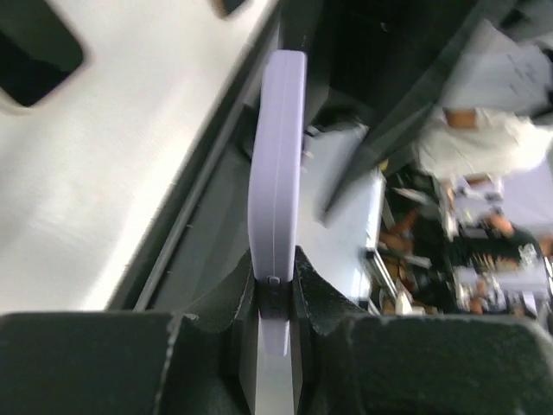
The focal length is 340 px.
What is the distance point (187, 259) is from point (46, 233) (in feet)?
0.408

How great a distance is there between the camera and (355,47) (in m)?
0.171

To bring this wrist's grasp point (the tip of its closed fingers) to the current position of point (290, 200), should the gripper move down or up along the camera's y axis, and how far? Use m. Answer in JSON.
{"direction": "up", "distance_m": 0.020}

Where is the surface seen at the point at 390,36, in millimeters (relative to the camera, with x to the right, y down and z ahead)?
(53, -82, 157)

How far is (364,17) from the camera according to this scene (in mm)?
157

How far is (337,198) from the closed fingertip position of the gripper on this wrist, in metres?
0.038

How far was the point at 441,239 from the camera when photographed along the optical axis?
325.0cm

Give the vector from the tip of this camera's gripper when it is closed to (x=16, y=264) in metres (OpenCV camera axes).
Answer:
(-0.155, 0.013, 0.052)

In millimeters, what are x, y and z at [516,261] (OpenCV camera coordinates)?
(2067, 421, 2913)

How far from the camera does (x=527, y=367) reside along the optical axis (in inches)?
1.20

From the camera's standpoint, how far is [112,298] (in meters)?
0.254

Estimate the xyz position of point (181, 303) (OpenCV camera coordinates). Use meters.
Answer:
(-0.088, 0.082, 0.309)

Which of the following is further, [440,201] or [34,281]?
[440,201]

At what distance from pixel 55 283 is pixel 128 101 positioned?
0.487 ft

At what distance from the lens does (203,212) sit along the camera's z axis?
1.118 ft

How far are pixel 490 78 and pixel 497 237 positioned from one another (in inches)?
122.83

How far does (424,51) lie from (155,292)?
10.23 inches

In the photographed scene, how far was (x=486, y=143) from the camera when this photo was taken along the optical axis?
1.771 meters

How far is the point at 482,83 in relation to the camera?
380 mm

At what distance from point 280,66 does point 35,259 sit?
7.94 inches

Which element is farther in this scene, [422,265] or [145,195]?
[422,265]

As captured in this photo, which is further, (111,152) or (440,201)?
(440,201)

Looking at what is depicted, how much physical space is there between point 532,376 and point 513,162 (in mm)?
2156

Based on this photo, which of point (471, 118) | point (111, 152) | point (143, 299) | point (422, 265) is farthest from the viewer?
point (422, 265)

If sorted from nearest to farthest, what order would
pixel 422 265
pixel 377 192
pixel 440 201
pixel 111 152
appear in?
pixel 111 152 → pixel 377 192 → pixel 440 201 → pixel 422 265

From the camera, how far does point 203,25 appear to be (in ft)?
1.173

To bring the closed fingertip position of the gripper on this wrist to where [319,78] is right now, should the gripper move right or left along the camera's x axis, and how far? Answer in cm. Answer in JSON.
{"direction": "right", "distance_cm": 2.2}
